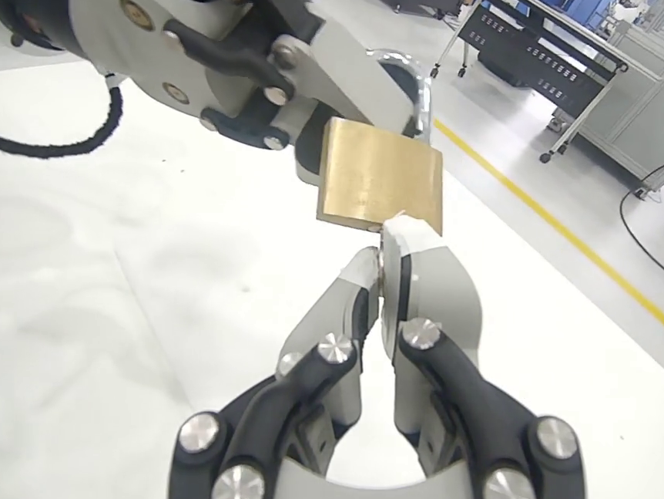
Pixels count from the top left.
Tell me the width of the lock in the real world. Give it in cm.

4

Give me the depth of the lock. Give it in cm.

13

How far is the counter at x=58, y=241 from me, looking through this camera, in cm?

29

